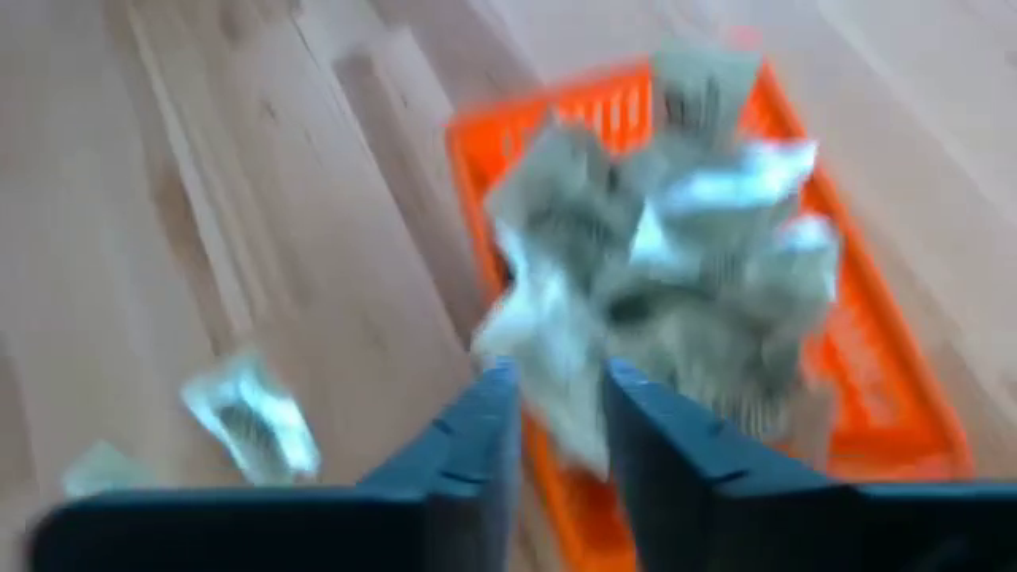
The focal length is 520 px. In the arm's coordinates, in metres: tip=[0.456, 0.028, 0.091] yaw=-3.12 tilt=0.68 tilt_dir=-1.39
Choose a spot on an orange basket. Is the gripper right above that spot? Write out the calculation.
Orange basket: pixel (898, 437)
Going straight down, the gripper lands at: (571, 399)
Gap right in the image ≈ 0.098 m
Gap up in the image ≈ -0.011 m
Image right, in the arm's axes = (cos(yaw), sin(yaw)) = (cos(-3.12), sin(-3.12)) = (-1.000, -0.022)
Image up, in the arm's axes = (-sin(yaw), cos(yaw)) = (0.022, -1.000)
Move = gap right × image right + gap up × image up = 0.098 × (-1.000, -0.022) + (-0.011) × (0.022, -1.000) = (-0.098, 0.009) m
New position = tip + move = (0.456, 0.028) + (-0.098, 0.009) = (0.358, 0.037) m
Length of the move = √((-0.098)² + 0.009²) = 0.098 m
Lined up (within 0.02 m)? 0.098 ≥ 0.02, so no
